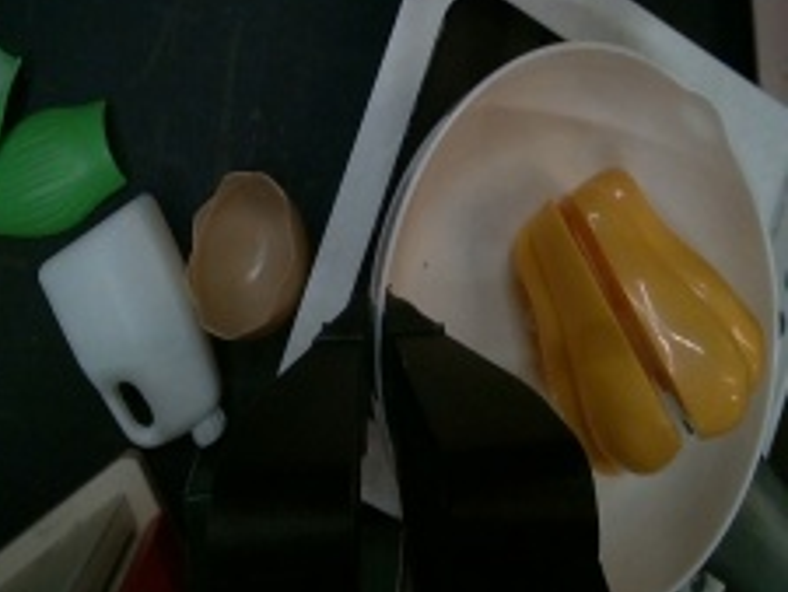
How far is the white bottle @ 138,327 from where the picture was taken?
168mm
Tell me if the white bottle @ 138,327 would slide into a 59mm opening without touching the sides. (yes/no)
Yes
